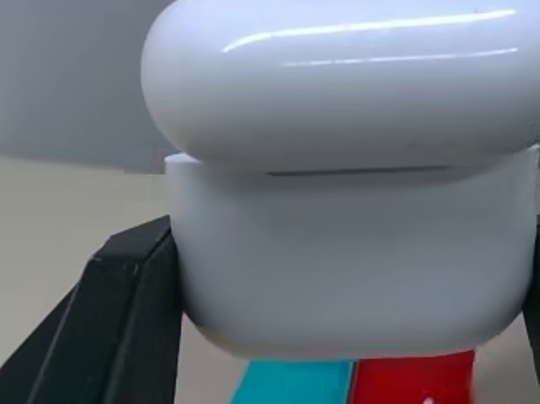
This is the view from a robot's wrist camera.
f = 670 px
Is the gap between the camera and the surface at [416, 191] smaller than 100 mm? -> Yes.
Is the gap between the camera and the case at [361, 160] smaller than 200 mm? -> Yes.
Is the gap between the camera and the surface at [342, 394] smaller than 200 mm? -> No.
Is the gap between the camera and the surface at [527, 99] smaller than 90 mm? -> Yes.
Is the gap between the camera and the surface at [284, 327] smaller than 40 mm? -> No.
